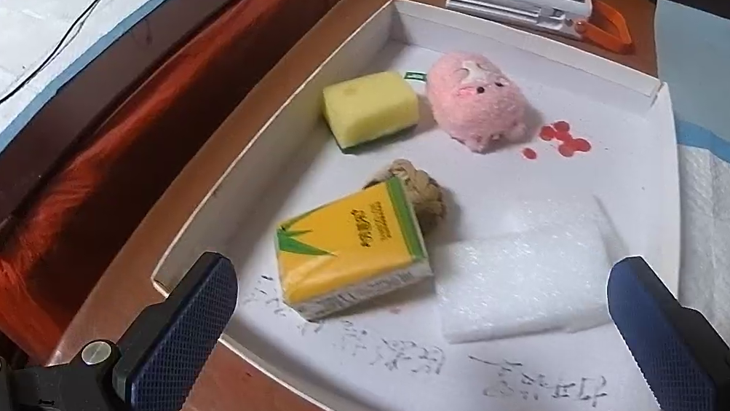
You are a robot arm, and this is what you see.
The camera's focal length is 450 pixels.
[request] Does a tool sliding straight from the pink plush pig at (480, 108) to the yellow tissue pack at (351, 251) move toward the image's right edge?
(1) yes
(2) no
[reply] 2
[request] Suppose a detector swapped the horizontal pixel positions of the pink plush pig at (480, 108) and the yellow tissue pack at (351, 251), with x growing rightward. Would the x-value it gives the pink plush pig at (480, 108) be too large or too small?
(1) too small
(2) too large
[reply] 1
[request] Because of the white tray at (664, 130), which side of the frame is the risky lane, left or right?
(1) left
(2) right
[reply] 2
